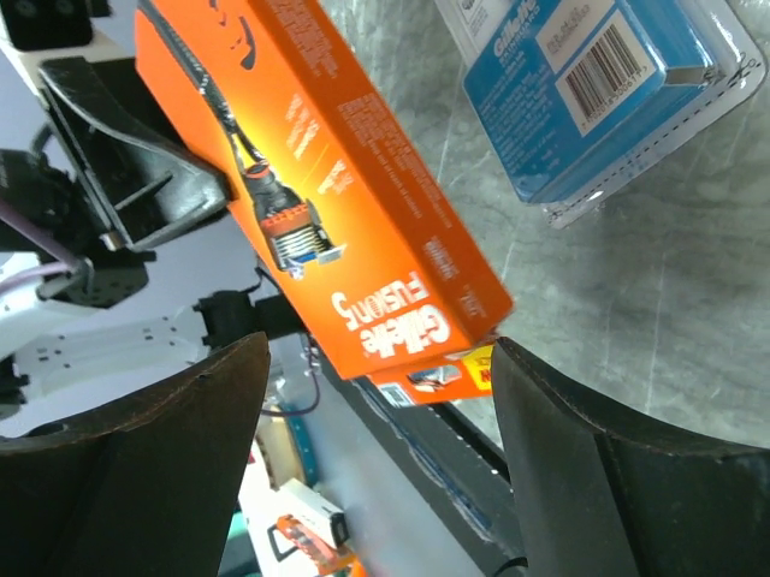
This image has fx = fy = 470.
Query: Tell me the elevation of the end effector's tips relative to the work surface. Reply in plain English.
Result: The tips are 11.6 cm up.
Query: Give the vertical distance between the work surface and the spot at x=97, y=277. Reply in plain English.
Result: Its height is 21.4 cm.
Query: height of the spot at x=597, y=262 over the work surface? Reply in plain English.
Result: It's 0.0 cm up.
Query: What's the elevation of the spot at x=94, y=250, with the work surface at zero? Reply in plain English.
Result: Its height is 21.1 cm.
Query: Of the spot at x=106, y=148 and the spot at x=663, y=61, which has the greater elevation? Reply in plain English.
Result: The spot at x=106, y=148 is higher.
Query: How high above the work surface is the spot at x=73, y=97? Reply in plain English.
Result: Its height is 18.8 cm.
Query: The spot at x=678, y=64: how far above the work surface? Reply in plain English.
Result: It's 1.8 cm up.
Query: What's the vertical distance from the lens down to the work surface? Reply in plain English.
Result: It's 17.0 cm up.
